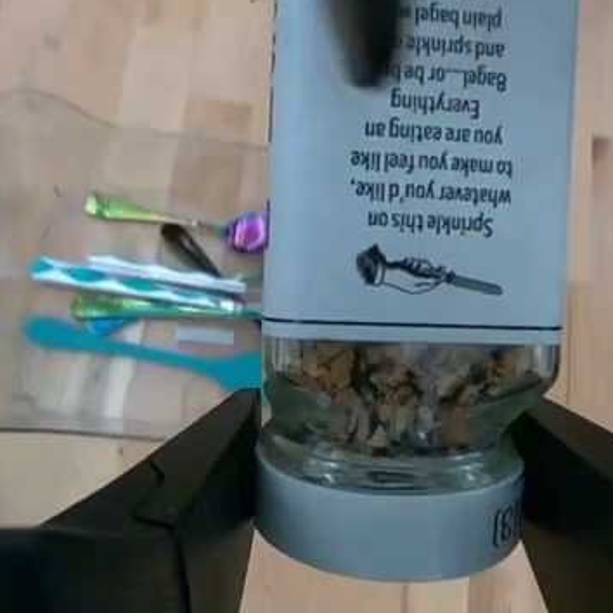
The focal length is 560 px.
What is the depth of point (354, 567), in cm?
7.6
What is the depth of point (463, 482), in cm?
7.7
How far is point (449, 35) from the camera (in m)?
0.073
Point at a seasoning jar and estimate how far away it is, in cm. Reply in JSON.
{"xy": [414, 283], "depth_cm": 7.3}
